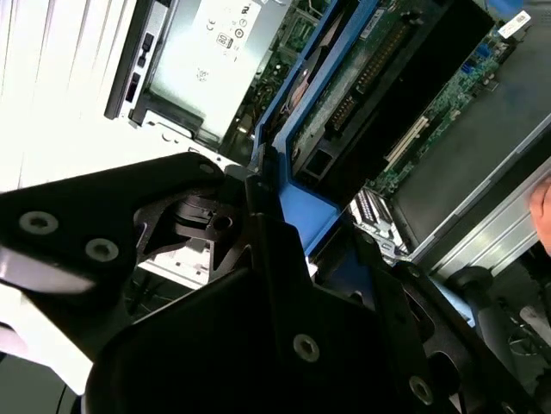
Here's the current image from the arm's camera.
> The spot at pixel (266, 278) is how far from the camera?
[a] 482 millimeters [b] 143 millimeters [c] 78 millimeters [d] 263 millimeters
c
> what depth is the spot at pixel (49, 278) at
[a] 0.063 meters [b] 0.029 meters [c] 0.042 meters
a
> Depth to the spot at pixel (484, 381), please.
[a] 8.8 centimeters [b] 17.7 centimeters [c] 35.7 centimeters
a
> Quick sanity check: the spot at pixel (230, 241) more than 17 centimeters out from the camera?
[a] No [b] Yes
a
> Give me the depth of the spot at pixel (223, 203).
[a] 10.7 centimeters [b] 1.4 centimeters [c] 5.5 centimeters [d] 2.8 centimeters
a
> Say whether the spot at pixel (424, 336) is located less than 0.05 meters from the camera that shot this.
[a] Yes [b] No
b
